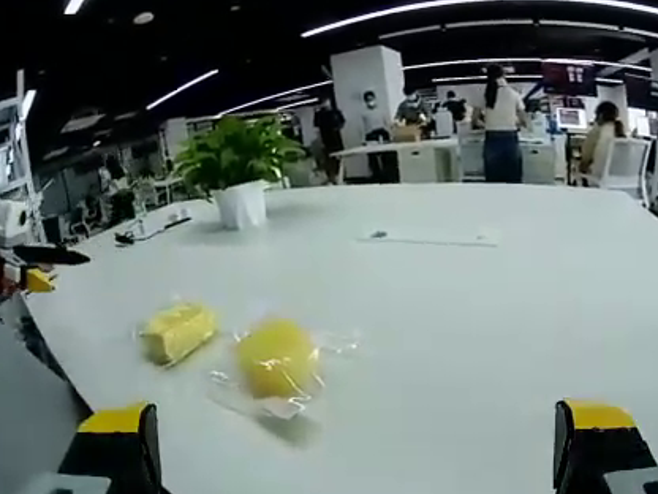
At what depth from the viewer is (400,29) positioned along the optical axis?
13.882ft

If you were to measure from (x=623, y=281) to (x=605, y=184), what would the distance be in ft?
6.529

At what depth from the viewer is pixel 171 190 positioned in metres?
5.409

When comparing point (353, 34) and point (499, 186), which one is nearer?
point (499, 186)

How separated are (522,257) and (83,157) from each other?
6.452 m

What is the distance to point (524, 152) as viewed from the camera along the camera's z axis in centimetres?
245.8

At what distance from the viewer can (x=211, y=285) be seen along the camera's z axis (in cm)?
58.7

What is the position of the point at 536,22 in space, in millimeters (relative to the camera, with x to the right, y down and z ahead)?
(2830, -3249, 3235)

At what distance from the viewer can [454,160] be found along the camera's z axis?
321.4 centimetres

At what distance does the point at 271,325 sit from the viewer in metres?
0.338

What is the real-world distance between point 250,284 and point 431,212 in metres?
0.467

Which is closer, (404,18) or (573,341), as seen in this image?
(573,341)

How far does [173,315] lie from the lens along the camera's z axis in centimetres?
40.2

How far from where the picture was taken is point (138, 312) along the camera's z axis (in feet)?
1.721

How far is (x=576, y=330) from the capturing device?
28.3 cm

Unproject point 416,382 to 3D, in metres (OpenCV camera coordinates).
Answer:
(0.079, 0.124, 0.281)

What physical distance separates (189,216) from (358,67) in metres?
4.586

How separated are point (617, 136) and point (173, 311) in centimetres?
256.0

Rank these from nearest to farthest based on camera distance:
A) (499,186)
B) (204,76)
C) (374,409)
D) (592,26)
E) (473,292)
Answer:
(374,409) < (473,292) < (499,186) < (592,26) < (204,76)

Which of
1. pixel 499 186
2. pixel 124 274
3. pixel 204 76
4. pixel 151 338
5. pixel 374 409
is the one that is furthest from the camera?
pixel 204 76

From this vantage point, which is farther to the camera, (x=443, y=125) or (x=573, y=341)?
(x=443, y=125)

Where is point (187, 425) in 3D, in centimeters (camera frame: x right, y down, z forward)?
(-14.0, 16.8, 26.7)

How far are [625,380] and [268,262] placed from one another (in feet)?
1.994
